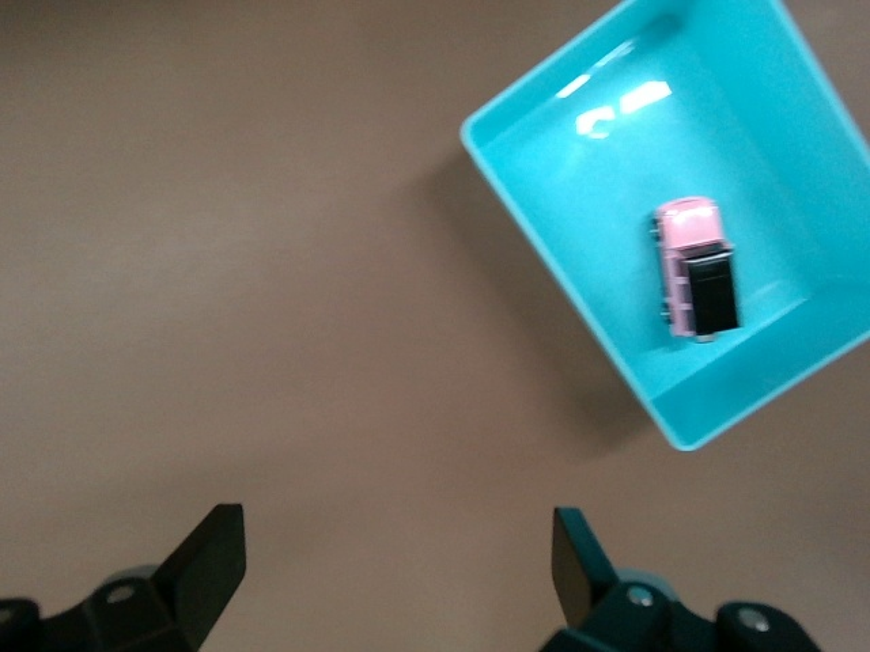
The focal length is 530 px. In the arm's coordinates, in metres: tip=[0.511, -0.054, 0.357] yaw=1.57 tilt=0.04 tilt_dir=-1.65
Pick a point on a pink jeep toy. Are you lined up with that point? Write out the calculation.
Pink jeep toy: pixel (699, 309)
Going straight down, the gripper lands at: (439, 347)
Error right in the picture ≈ 0.229 m
Error up in the picture ≈ 0.040 m
Picture right, in the arm's axes = (cos(yaw), sin(yaw)) = (cos(1.57), sin(1.57)) = (0.001, 1.000)
Picture up, in the arm's axes = (-sin(yaw), cos(yaw)) = (-1.000, 0.001)
Move = error right × picture right + error up × picture up = 0.229 × (0.001, 1.000) + 0.040 × (-1.000, 0.001) = (-0.040, 0.229) m
New position = tip + move = (0.511, -0.054) + (-0.040, 0.229) = (0.471, 0.175) m
Length of the move = √((-0.040)² + 0.229²) = 0.232 m
Lined up (within 0.02 m)? 0.232 ≥ 0.02, so no
